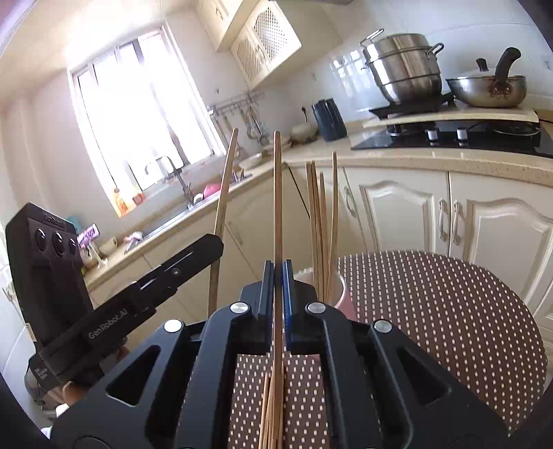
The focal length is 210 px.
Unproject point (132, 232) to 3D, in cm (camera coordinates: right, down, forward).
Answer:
(-100.7, 12.6, 122.4)

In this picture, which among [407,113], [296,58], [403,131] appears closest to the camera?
[407,113]

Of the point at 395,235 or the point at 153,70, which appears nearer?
the point at 395,235

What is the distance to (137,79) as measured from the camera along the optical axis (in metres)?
1.111

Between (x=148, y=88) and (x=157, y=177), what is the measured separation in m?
0.705

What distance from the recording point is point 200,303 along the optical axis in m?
0.961

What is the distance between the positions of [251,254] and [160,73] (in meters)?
1.503

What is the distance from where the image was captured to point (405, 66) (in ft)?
1.502

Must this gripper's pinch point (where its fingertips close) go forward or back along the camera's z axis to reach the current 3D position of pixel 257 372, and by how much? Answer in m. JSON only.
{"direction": "forward", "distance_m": 0.111}

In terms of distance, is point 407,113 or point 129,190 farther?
point 129,190

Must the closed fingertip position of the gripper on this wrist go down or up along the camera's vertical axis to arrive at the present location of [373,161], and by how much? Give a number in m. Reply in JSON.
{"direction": "up", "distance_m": 0.194}

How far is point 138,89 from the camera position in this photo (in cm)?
113.8

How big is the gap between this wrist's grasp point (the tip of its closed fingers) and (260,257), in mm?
976

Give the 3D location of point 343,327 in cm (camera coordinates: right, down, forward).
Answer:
(2.1, 3.7, 6.1)

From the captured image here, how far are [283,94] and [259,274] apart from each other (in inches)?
53.81

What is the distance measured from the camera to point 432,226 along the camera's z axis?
505mm

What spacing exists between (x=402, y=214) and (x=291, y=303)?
0.654 metres

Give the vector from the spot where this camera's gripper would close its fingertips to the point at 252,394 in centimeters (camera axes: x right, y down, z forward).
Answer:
(-3.6, 20.6, 7.8)

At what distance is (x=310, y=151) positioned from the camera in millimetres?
1037

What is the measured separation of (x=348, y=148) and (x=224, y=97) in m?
1.073

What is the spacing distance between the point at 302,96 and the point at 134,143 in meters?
1.300

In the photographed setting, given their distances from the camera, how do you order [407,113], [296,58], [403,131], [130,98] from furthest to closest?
[130,98]
[296,58]
[403,131]
[407,113]

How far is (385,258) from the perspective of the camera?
13.22 inches

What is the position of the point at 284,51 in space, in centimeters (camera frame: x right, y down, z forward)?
(3.7, -87.0, 89.8)

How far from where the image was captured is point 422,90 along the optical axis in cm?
48.0

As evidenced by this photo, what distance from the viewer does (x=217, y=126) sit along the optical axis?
4.535 ft

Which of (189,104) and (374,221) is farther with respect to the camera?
(189,104)
